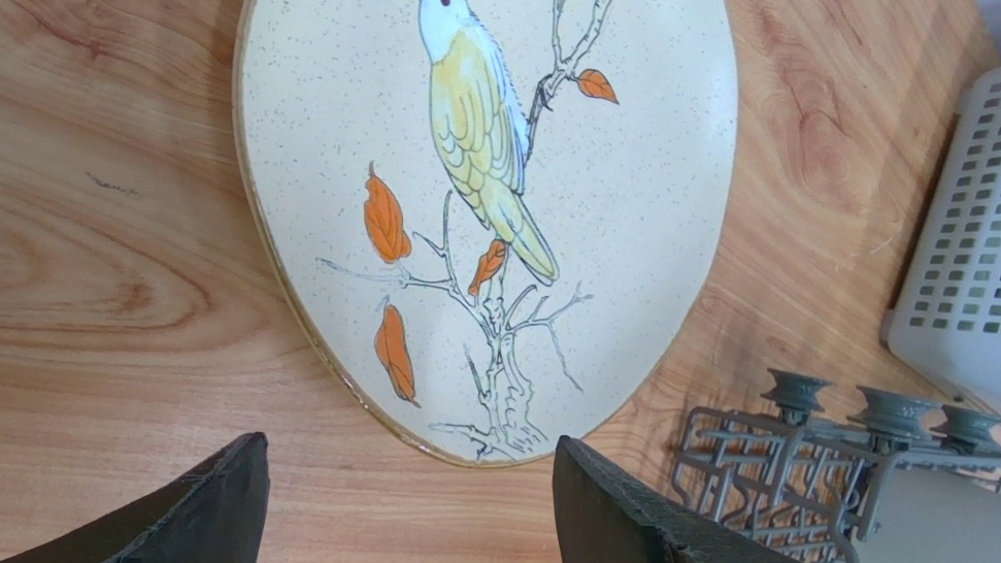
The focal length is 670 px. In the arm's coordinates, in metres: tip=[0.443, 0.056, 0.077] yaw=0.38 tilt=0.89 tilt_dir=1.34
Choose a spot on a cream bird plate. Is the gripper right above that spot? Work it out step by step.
Cream bird plate: at (520, 193)
Spot straight below the gripper: (286, 399)
Error right in the picture ≈ 0.080 m
Error up in the picture ≈ 0.064 m
Picture right, in the arm's axes = (cos(yaw), sin(yaw)) = (cos(0.38), sin(0.38)) = (0.929, 0.371)
Picture up, in the arm's axes = (-sin(yaw), cos(yaw)) = (-0.371, 0.929)
Move = error right · picture right + error up · picture up = 0.080 · (0.929, 0.371) + 0.064 · (-0.371, 0.929) = (0.051, 0.089) m
Goal = tip + move = (0.443, 0.056) + (0.051, 0.089) = (0.494, 0.145) m
Length of the move = √(0.051² + 0.089²) = 0.103 m
Lined up (within 0.02 m)? 0.103 ≥ 0.02, so no
